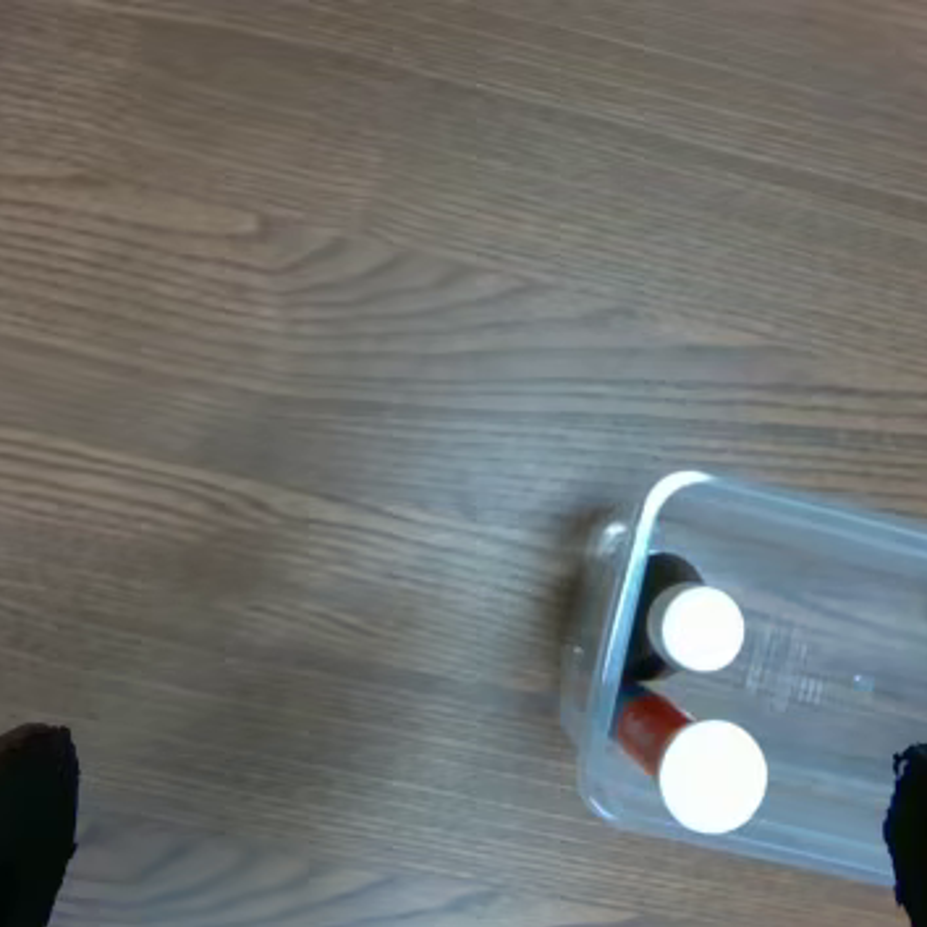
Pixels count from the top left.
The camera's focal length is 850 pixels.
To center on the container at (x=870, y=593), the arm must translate right.
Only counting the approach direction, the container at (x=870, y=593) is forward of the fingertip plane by twenty-eight centimetres.
